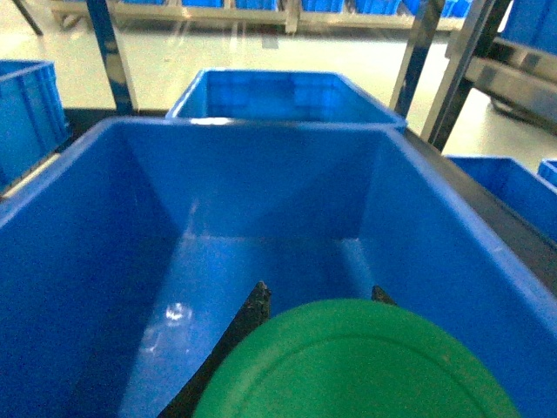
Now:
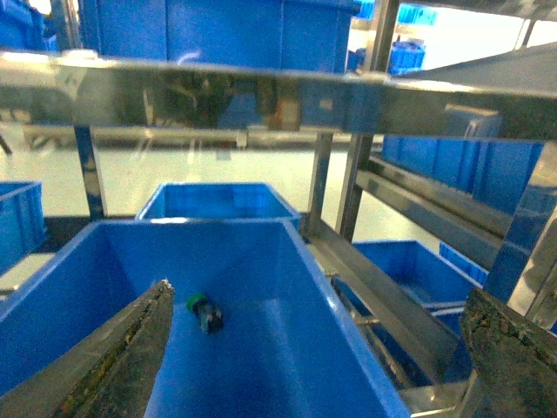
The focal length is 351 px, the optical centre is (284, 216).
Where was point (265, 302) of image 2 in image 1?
[343, 242]
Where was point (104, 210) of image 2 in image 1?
[132, 102]
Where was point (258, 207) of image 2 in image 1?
[325, 106]
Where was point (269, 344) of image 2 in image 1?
hidden
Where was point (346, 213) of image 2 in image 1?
[442, 119]
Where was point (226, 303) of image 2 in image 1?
[292, 240]
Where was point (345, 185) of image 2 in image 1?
[446, 80]
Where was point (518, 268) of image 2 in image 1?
out of view
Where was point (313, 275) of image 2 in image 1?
[479, 240]
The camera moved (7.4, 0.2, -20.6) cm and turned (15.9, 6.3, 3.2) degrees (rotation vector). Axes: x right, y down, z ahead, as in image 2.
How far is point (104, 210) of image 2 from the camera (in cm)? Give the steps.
Same point in image 1: (132, 102)
Lens distortion: small
Corrected for the turn = (132, 102) rotated by (-15.9, -6.3, -3.2) degrees = (89, 210)
Parallax in x = 89 − 104 = -15 px
Pixels from centre = 89 − 284 = -195 px
Depth = (focal length × move right − pixels from centre × move ahead) ÷ parallax = (351 × 7.4 − (-195) × (-20.6)) ÷ (-15) = (2597.4 − 4017) ÷ (-15) = -1419.6 ÷ (-15) = 94.6 cm
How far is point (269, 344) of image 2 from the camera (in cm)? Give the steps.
Same point in image 1: hidden, so can't triangulate
Depth ≈ 57.2 cm
